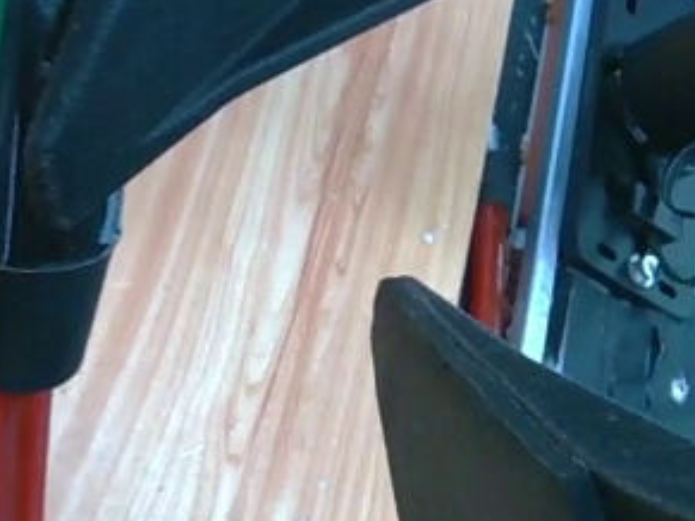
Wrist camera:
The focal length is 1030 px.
Question: How far into the scene is the point at (x=564, y=304), counting from the camera?
A. 90 inches B. 31 inches C. 18 inches D. 53 inches
Answer: C. 18 inches

Question: How far into the scene is the point at (x=519, y=127), counting from the camera?
A. 12 inches B. 7 inches C. 4 inches D. 19 inches
Answer: D. 19 inches

Question: How far into the scene is the point at (x=292, y=99), counting from the camera?
A. 30 inches B. 16 inches
Answer: B. 16 inches

Question: How far into the scene is the point at (x=486, y=390), counting from the camera?
A. 4 inches B. 8 inches
Answer: A. 4 inches

Question: How far into the scene is the point at (x=314, y=39), counting from the camera?
A. 5 inches B. 2 inches C. 9 inches D. 3 inches
Answer: A. 5 inches

